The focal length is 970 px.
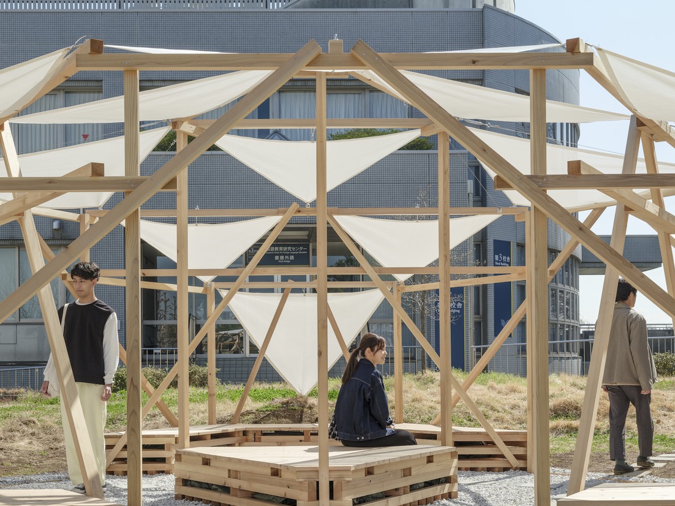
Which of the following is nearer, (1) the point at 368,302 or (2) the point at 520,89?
(1) the point at 368,302

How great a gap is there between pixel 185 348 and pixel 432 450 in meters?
2.47

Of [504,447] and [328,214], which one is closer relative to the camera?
[328,214]

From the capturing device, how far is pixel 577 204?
11.2 meters

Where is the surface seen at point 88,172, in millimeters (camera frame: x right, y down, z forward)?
(-1479, -476, 5786)

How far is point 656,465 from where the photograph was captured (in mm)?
10513

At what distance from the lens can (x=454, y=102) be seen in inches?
319

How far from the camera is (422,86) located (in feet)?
26.0

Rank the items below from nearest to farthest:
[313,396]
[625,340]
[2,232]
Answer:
[625,340] < [313,396] < [2,232]

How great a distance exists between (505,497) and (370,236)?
4.61 meters

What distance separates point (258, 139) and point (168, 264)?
48.5ft

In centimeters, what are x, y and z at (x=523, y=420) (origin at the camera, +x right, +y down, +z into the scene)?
(288, 260, 1500)

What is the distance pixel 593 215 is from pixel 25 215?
22.4ft

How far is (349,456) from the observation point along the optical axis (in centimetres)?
791

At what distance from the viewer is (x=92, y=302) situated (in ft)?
24.5

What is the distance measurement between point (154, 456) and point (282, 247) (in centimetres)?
1392

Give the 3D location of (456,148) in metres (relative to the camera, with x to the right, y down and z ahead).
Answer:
(2.82, -2.46, 23.44)

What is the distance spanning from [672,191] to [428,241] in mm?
4792

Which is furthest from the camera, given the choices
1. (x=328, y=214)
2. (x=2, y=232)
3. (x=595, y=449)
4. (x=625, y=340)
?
(x=2, y=232)

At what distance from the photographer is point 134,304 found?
5332 mm

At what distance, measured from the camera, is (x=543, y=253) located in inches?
225

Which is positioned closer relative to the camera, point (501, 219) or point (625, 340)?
point (625, 340)

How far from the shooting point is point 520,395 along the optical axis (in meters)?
16.7
